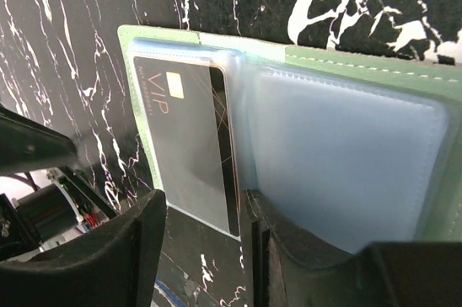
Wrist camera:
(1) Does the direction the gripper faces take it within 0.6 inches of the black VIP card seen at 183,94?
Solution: No
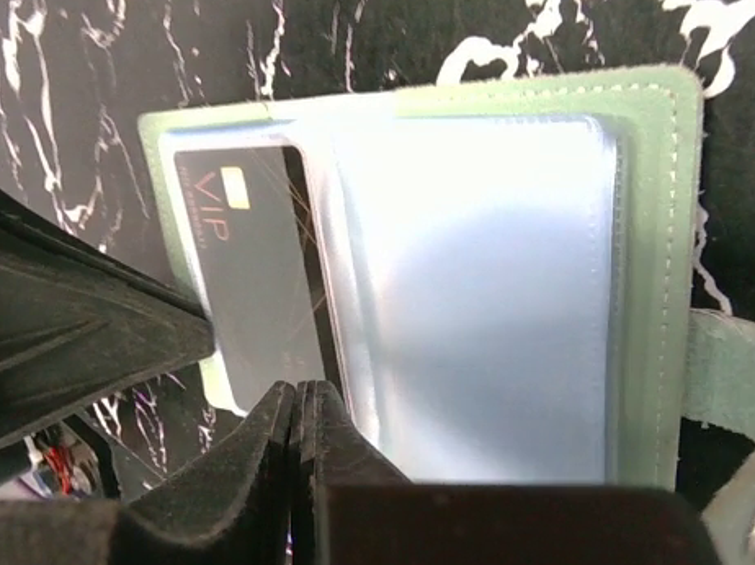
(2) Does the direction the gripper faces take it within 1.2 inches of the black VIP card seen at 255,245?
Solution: Yes
